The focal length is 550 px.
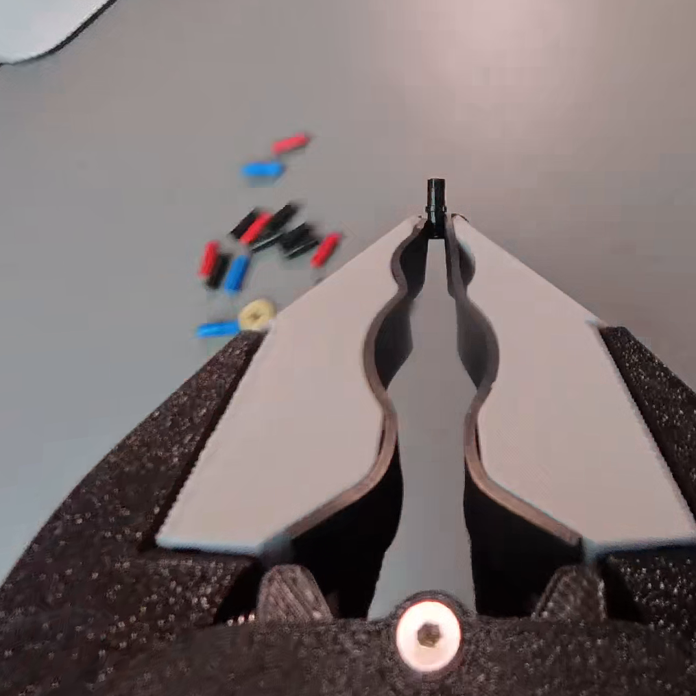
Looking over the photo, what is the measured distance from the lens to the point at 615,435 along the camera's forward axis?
0.241ft

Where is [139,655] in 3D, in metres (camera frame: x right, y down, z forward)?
(-0.019, 0.029, 0.063)

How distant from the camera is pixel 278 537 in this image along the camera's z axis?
0.229 ft

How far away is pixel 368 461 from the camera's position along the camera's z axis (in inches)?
3.00

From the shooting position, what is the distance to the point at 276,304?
0.744ft

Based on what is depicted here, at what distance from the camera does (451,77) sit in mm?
233

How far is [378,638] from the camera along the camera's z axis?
0.055 m

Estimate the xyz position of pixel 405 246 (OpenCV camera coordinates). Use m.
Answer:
(0.014, -0.023, 0.118)

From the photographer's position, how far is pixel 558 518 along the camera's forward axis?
66 mm

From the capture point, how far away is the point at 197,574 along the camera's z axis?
68mm

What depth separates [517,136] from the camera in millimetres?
214

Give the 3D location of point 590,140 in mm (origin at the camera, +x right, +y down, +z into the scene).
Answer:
(100, -85, 203)
